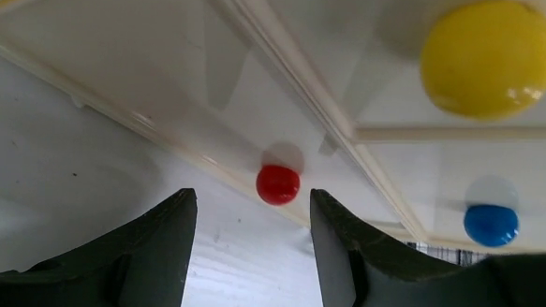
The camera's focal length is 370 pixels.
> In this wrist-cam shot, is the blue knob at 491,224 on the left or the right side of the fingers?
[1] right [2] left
1
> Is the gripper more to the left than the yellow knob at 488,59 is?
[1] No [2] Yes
2
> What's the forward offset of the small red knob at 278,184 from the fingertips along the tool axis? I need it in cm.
0.6 cm
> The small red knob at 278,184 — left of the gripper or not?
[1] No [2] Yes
1
